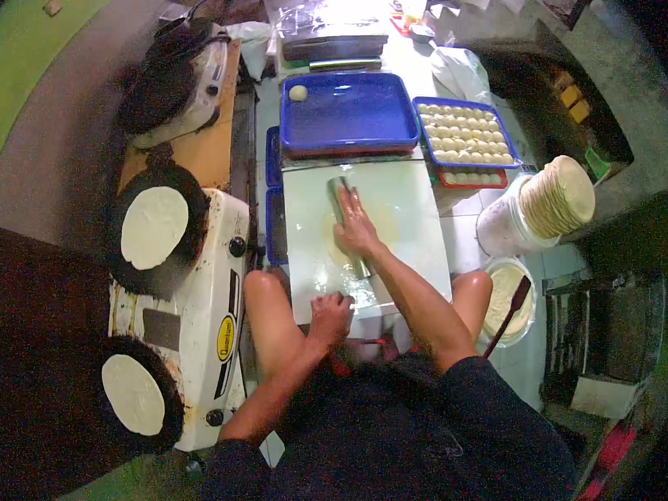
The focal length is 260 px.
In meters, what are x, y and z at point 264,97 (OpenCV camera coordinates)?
(-0.368, -0.856, 1.207)

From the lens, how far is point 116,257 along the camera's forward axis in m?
0.50

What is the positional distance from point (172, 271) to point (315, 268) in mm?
351

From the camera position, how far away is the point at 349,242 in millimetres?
527

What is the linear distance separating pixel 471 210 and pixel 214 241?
110.4cm

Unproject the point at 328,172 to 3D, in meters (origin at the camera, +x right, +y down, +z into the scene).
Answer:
(-0.013, -0.203, 0.652)

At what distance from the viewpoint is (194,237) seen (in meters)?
0.54

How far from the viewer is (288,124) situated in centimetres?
63.6

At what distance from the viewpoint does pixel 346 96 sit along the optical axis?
0.64 meters

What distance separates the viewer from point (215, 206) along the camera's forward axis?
1.830 ft

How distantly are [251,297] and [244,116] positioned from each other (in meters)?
1.09

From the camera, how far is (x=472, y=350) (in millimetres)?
308

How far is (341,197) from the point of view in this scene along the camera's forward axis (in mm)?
575

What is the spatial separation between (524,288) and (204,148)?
44.50 inches

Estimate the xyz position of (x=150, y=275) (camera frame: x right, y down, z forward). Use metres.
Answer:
(-0.451, 0.062, 0.516)

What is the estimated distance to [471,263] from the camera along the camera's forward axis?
1053 mm

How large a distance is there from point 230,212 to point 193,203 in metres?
0.10

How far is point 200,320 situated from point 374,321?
0.71 meters
